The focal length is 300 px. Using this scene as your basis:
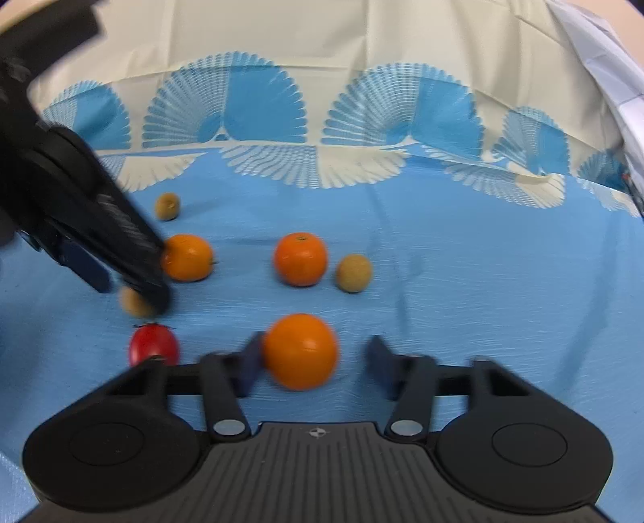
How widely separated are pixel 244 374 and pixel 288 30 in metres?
0.484

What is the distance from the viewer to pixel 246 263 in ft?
0.722

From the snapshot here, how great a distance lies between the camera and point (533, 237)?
264mm

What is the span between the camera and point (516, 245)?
250 millimetres

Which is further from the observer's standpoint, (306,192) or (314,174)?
(314,174)

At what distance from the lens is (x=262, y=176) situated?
1.113 feet

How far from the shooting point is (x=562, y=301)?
0.615 ft

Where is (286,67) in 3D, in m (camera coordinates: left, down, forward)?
(0.049, -0.310, 0.385)

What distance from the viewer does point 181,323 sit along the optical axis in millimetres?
172

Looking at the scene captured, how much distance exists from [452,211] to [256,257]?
206mm

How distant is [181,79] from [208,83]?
47 mm

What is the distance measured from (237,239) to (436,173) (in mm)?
279

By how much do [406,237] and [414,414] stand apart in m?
0.204

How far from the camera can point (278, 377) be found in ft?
0.392

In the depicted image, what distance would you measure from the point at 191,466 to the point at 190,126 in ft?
1.598

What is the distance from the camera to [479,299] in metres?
0.191

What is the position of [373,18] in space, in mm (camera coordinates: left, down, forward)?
(-87, -400, 349)

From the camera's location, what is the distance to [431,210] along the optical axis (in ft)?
0.953

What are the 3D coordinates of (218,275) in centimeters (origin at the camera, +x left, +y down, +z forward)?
(7.2, 0.4, 20.9)

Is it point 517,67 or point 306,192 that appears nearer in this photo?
point 306,192

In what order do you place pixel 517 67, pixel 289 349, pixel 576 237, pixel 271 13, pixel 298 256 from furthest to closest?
pixel 517 67
pixel 271 13
pixel 576 237
pixel 298 256
pixel 289 349

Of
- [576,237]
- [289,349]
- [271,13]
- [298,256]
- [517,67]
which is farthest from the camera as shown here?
[517,67]

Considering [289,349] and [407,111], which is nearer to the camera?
[289,349]
